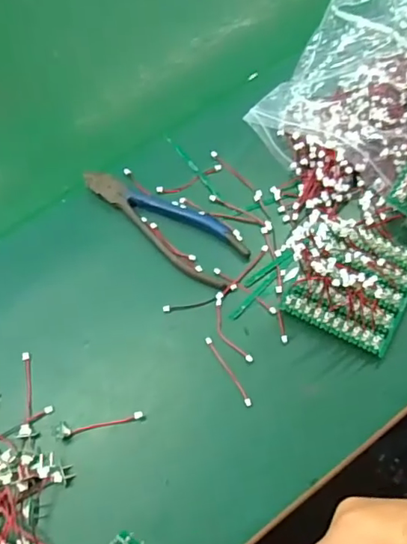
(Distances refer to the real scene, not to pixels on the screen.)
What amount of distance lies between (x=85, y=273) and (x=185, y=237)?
3.23 inches

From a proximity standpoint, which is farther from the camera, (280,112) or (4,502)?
(280,112)

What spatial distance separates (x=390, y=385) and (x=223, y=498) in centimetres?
14.0

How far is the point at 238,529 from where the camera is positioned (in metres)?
0.33

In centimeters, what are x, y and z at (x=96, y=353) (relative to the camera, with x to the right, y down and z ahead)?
(-7.8, 6.0, 39.2)

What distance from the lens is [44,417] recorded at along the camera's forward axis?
0.37m

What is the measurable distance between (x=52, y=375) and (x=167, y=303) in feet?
0.32

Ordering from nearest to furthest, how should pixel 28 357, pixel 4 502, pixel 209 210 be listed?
pixel 4 502
pixel 28 357
pixel 209 210

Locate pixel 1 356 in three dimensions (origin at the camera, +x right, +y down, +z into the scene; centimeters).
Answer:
(-14.7, 6.2, 39.4)

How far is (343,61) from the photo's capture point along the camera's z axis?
0.48 metres

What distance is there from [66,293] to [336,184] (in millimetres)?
224

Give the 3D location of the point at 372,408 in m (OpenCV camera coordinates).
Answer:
(0.118, 0.095, 0.354)

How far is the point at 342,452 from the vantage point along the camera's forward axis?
13.49 inches

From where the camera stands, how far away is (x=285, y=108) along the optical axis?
0.45 metres

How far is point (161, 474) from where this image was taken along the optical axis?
0.35 m

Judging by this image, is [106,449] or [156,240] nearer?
[106,449]

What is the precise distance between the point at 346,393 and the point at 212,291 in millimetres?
123

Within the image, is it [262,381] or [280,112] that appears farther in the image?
[280,112]

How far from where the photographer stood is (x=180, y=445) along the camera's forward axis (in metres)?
0.36

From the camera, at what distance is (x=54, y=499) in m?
0.35

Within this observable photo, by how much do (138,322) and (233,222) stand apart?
10.9cm

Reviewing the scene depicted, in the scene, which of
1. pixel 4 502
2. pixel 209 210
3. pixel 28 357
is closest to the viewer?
pixel 4 502

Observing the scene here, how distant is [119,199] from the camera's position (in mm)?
436
